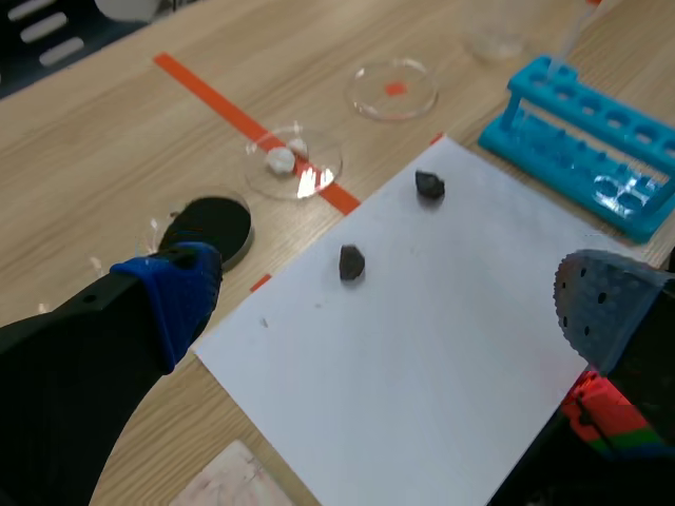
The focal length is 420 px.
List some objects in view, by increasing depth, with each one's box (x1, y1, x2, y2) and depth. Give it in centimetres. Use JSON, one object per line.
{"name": "white paper sheet", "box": [197, 139, 638, 506], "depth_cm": 29.7}
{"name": "dark gray rock", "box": [340, 245, 365, 280], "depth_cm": 31.8}
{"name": "blue test tube rack", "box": [479, 56, 675, 242], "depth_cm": 33.4}
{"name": "dark gray rock", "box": [416, 171, 445, 200], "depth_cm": 35.2}
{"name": "white stone", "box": [266, 148, 295, 175], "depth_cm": 37.0}
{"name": "clear plastic cup", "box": [243, 121, 343, 200], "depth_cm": 37.7}
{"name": "white stone", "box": [287, 137, 308, 159], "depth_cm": 38.2}
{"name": "clear plastic cup", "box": [464, 0, 549, 60], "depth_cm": 42.9}
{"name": "clear plastic cup", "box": [346, 58, 439, 121], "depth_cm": 43.3}

